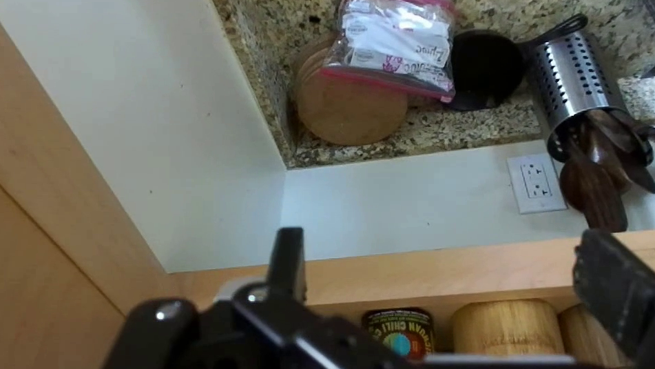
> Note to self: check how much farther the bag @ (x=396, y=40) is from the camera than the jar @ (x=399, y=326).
32.3 cm
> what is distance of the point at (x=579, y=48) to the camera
76.0 cm
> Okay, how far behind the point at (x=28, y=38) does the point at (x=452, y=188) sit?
47.8 cm
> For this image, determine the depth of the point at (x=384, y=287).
40.0 cm
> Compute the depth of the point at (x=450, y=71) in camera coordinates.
76.4 cm
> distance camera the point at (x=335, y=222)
85.1 cm
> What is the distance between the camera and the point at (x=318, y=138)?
92.1 cm
